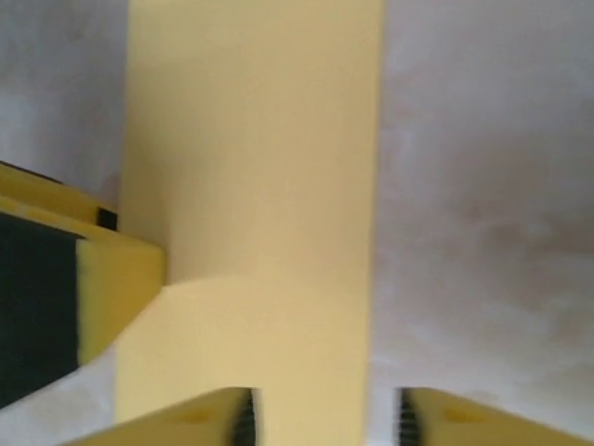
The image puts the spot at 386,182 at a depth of 14.4 centimeters.
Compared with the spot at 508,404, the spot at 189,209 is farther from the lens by 6.5 centimeters.
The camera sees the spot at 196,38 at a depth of 18.8 centimeters.
